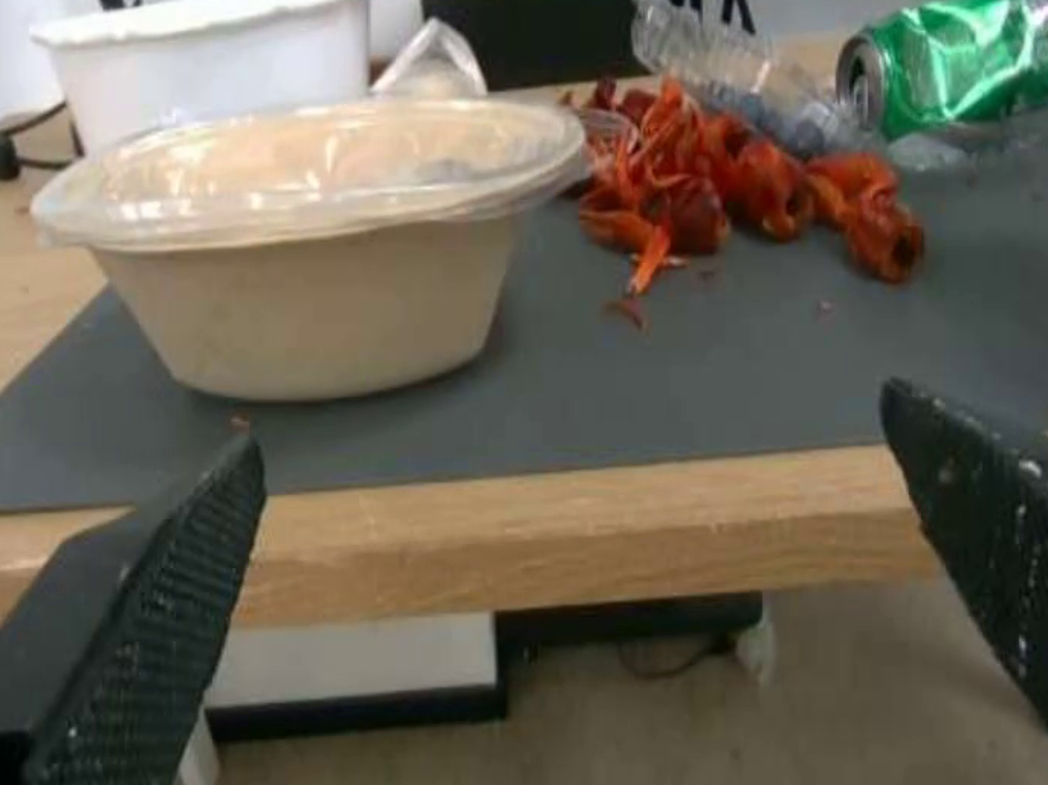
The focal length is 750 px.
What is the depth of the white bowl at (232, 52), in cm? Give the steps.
Real size ~ 19.0 cm
Edge pixels: (63, 87), (367, 26)
Size in pixels = sqrt((367 - 63)**2 + (87 - 26)**2) = 310 px
Depth = focal length * real size / size in pixels = 750 * 19.0 / 310 = 46.0 cm
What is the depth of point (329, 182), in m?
0.350
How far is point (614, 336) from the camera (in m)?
0.309
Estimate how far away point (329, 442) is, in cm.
26.8
